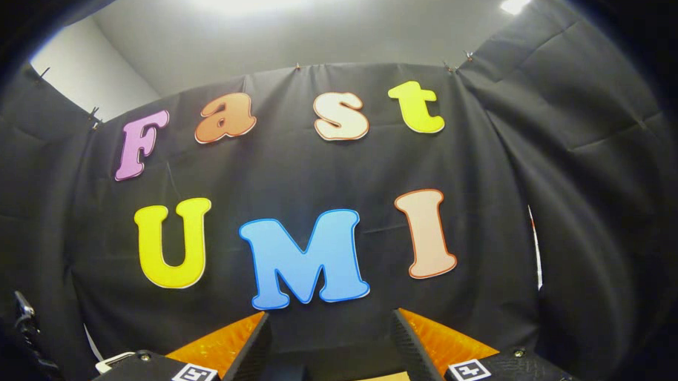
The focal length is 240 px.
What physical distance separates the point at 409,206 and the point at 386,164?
0.16m

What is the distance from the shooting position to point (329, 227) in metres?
0.67

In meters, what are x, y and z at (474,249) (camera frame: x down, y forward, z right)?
(0.204, 0.665, 0.447)

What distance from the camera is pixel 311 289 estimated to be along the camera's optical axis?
0.61 metres

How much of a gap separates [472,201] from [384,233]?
0.33 m

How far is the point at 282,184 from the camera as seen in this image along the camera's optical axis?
69.3 cm

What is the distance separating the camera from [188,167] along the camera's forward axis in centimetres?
66.7

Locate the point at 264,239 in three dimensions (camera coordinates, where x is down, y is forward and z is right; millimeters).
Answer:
(156, 645, -214)

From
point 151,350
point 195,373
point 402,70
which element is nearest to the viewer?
point 195,373

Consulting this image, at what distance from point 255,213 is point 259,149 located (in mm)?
237

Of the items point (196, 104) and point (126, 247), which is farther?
point (196, 104)

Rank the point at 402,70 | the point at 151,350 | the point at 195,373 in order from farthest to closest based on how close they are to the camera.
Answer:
the point at 402,70, the point at 151,350, the point at 195,373

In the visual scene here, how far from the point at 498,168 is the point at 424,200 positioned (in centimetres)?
31.8

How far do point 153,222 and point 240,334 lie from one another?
2.449ft

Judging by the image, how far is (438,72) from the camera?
0.87m

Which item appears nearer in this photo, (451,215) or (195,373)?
(195,373)

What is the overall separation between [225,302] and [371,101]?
89.6 cm

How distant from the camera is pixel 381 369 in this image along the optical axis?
0.54 meters

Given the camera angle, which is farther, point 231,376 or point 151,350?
point 151,350

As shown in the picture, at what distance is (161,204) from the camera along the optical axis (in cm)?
62.3

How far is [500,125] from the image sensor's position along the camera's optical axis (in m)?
0.70

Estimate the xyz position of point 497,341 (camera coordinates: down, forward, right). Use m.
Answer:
(0.580, 0.534, 0.587)

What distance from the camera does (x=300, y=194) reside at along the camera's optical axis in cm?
68.8
